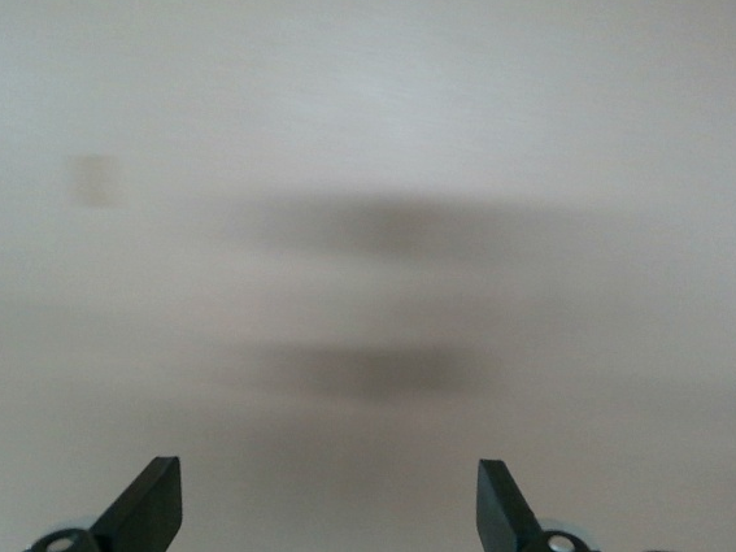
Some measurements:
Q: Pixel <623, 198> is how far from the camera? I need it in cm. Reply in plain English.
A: Looks like 27.1 cm.
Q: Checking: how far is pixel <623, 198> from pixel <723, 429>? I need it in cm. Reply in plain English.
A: Roughly 15.4 cm.
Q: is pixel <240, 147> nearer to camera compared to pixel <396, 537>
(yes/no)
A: Yes
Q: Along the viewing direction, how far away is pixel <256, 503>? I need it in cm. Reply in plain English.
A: Roughly 33.3 cm.
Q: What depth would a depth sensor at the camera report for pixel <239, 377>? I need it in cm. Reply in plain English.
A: Maybe 31.2 cm.
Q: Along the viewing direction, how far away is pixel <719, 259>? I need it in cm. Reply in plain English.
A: Maybe 27.5 cm.
